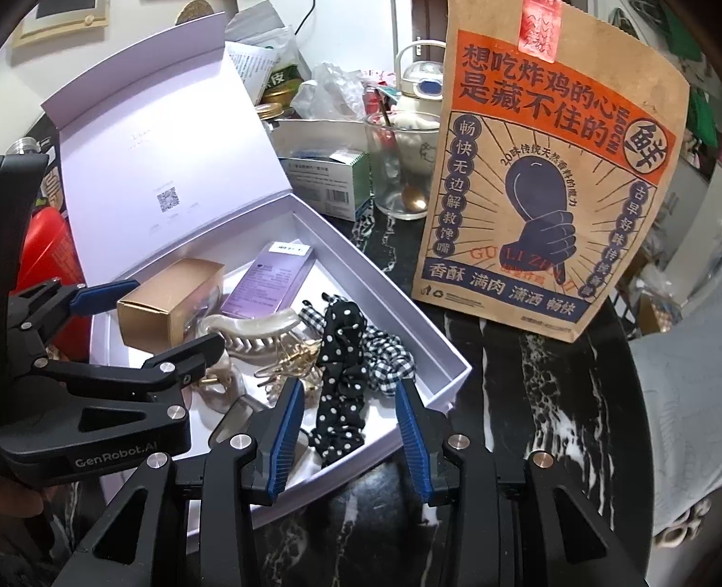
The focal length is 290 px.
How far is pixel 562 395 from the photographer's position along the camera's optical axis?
175mm

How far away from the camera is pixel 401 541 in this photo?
0.123 metres

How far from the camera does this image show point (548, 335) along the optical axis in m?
0.205

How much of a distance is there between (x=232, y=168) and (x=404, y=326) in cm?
20.9

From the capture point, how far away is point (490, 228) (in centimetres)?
16.7

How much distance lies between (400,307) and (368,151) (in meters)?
0.194

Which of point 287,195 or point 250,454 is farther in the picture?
point 287,195

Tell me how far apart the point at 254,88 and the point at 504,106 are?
15.38 inches

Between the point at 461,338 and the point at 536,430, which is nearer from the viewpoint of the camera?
the point at 536,430

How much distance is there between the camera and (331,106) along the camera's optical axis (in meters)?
0.314

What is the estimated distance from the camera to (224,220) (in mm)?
236

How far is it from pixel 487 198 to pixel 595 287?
0.106 meters

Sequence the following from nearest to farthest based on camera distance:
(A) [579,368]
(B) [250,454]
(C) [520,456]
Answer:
1. (B) [250,454]
2. (C) [520,456]
3. (A) [579,368]

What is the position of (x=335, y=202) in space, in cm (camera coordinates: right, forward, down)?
(-2.7, 30.8, -10.1)

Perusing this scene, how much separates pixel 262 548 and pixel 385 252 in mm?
269

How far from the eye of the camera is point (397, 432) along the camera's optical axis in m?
0.128

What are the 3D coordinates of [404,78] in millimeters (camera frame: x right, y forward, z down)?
(59, 297, -279)

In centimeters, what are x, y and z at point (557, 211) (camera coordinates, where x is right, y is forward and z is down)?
(11.8, 14.0, -5.0)

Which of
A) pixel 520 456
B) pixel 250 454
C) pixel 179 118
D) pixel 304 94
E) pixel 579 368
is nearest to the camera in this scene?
pixel 250 454

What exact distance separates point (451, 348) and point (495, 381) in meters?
0.076

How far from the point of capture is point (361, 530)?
0.422 feet

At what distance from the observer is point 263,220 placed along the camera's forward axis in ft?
0.844

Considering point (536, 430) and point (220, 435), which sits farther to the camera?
point (536, 430)
